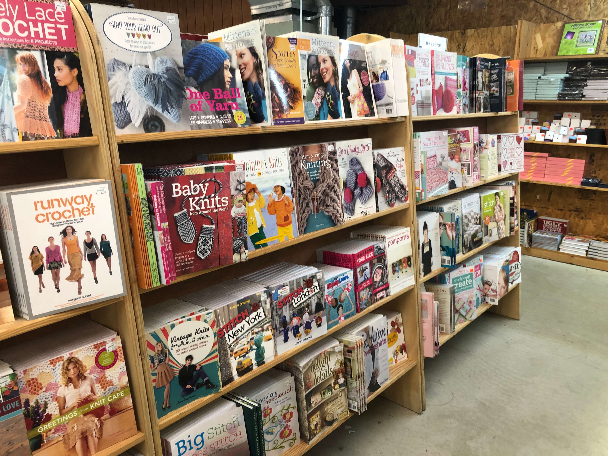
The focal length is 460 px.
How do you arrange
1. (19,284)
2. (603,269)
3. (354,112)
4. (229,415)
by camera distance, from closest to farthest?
(19,284) → (229,415) → (354,112) → (603,269)

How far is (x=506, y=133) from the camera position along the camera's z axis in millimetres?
3324

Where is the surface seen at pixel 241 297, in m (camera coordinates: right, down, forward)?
(-0.23, 0.25, 1.70)

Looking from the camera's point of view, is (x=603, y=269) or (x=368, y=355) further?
(x=603, y=269)

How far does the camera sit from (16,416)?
1.17m

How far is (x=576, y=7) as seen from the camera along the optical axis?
466cm

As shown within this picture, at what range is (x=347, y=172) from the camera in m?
2.08

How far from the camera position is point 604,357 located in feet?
10.3

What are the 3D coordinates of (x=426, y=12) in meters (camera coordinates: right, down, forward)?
(1.46, -2.58, 5.55)

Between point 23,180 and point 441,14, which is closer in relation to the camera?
point 23,180

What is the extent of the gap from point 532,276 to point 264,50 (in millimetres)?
3963

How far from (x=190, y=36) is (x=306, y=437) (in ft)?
5.68

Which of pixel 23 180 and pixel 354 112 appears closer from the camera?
pixel 23 180

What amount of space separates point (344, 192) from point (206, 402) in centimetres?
103

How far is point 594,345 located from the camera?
10.8ft

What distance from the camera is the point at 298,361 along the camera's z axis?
2.00m

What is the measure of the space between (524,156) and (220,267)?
4268mm

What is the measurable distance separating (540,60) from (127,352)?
5.06 m

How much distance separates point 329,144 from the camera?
6.50ft

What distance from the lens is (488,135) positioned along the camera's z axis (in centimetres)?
311

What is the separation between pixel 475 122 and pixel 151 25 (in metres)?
2.79

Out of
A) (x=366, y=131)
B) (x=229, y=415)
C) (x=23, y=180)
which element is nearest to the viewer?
(x=23, y=180)

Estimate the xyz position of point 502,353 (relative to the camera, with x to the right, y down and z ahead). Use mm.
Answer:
(1397, 884, 3268)
